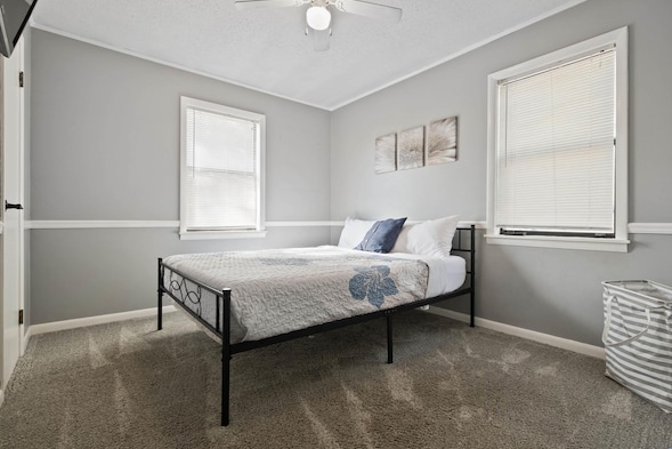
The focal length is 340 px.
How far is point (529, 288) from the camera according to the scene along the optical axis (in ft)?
8.91

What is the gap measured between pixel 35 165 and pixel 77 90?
0.73 metres

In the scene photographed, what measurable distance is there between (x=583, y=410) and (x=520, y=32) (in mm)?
2785

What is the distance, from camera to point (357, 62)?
342 centimetres

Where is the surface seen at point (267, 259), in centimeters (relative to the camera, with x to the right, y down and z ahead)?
(-53, 28, 268)

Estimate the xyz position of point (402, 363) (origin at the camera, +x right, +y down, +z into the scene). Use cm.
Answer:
(44, 93, 225)

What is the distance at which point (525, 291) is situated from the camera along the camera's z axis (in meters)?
2.74

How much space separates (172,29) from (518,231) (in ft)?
11.1

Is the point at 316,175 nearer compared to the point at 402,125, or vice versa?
the point at 402,125

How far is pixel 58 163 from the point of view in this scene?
2.97m

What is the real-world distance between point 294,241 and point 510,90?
9.69 feet

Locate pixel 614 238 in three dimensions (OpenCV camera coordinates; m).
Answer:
(1.92, 0.09, 2.27)

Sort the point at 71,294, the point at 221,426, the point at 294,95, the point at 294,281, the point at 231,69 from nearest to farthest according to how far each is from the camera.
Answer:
the point at 221,426
the point at 294,281
the point at 71,294
the point at 231,69
the point at 294,95

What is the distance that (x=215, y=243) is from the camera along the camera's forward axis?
380 centimetres

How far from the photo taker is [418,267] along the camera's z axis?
2549 mm

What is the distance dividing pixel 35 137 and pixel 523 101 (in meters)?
4.07

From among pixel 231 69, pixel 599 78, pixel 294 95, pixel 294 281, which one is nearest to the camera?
pixel 294 281

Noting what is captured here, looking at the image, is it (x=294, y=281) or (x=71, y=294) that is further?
(x=71, y=294)

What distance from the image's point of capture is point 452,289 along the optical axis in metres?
2.83

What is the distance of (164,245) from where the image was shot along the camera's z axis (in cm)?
350

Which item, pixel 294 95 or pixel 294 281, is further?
pixel 294 95

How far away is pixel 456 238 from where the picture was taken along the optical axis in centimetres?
323

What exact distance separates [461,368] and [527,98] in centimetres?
223
